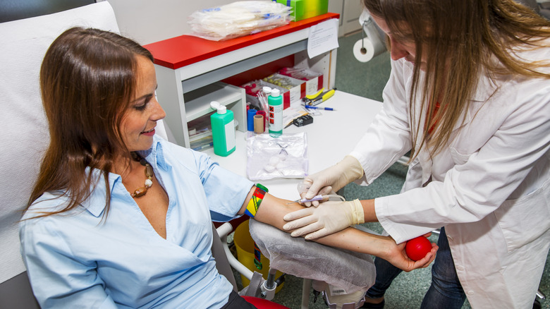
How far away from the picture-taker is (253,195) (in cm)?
112

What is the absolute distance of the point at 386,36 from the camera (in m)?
1.00

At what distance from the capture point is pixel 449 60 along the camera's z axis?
82 centimetres

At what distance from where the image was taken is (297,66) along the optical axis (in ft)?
6.85

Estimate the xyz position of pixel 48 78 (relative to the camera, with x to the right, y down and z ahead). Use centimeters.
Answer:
(-52, -17, 83)

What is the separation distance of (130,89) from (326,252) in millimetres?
622

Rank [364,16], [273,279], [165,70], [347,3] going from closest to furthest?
[273,279]
[165,70]
[364,16]
[347,3]

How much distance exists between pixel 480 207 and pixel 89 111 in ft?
3.22

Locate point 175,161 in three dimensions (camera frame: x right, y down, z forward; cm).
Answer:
(-29, 2, 107)

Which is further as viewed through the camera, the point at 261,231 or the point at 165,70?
the point at 165,70

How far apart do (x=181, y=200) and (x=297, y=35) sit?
1.05 metres

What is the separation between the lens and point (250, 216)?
111 cm

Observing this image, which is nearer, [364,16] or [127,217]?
[127,217]

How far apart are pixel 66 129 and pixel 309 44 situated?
4.07 ft

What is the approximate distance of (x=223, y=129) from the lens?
141 cm

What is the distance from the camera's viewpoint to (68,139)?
2.80ft

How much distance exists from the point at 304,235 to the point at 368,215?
0.21 m

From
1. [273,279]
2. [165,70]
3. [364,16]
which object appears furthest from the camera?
[364,16]

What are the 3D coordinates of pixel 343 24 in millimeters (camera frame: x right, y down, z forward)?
(863, -1634, 4555)

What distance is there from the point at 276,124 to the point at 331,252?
2.53ft

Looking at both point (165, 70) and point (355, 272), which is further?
point (165, 70)

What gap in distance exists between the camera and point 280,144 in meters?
1.51

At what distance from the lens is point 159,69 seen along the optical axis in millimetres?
1312
